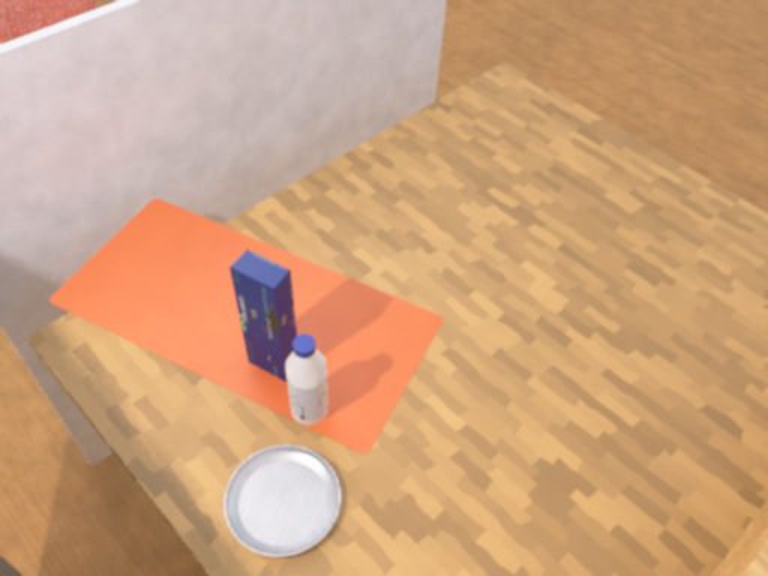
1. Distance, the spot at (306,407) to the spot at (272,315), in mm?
144mm.
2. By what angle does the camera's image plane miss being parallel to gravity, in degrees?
51 deg.
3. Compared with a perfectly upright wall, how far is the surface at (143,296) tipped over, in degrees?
90 deg.
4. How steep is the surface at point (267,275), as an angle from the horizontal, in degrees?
1 deg.
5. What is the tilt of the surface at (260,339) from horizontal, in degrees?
90 deg.
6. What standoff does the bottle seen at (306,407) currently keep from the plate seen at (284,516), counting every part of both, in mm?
42mm.
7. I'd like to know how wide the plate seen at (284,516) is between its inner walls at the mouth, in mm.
153mm.
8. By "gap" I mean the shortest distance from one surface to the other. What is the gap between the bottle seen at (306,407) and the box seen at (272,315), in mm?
31mm.
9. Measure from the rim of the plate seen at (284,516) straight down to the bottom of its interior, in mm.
12mm.
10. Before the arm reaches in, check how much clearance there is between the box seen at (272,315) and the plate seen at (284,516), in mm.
112mm.
